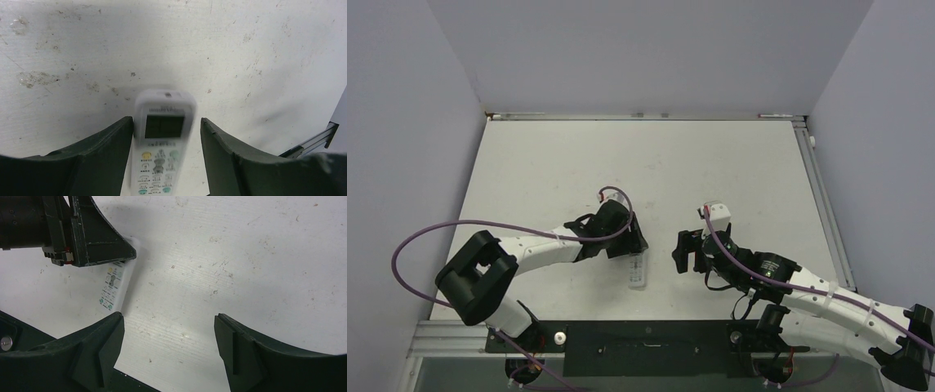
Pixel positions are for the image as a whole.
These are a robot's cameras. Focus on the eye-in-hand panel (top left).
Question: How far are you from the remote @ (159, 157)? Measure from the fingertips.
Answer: 3.7 centimeters

